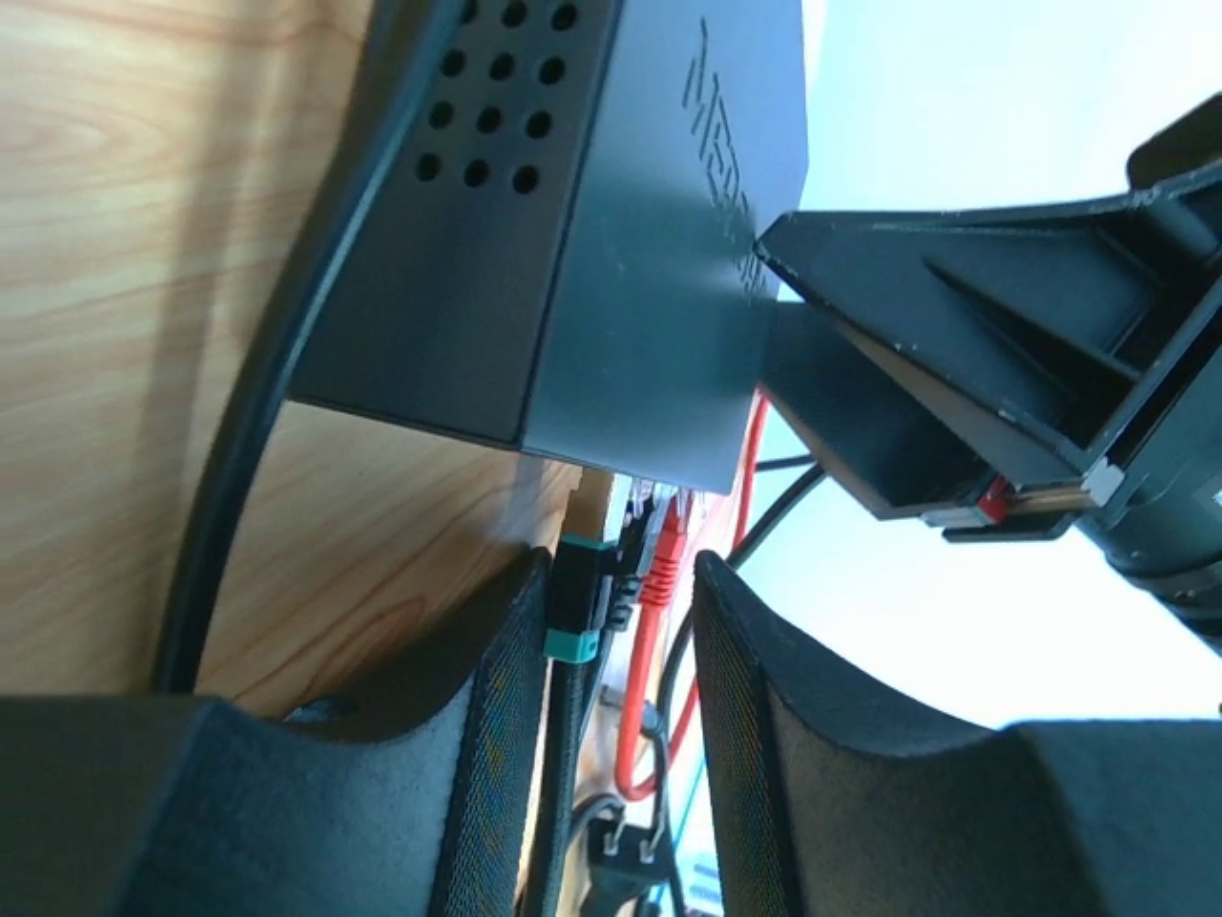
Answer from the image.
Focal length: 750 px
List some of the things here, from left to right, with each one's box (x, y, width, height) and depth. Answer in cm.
- black cable: [153, 4, 307, 689], 6.8 cm
- black metal box: [292, 0, 514, 491], 7.3 cm
- black cable: [519, 661, 65, 256], 13.8 cm
- black cable: [567, 793, 59, 53], 23.2 cm

